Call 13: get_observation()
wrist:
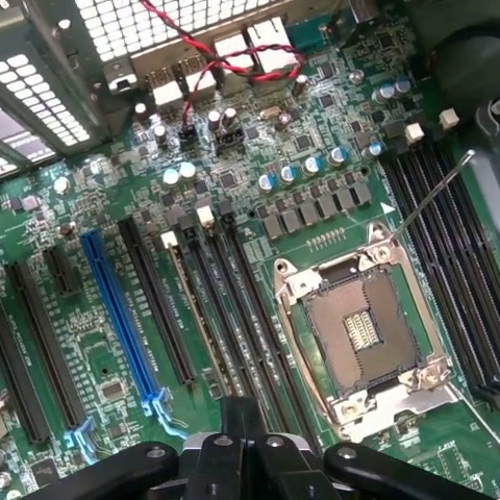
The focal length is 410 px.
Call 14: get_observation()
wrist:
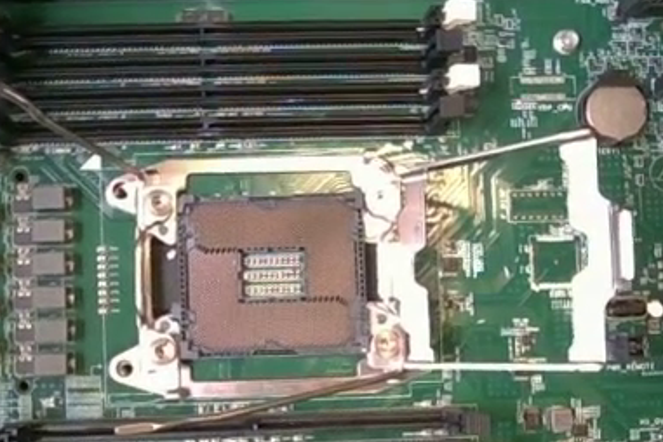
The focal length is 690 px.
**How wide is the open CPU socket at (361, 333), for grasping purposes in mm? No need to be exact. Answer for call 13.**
78 millimeters

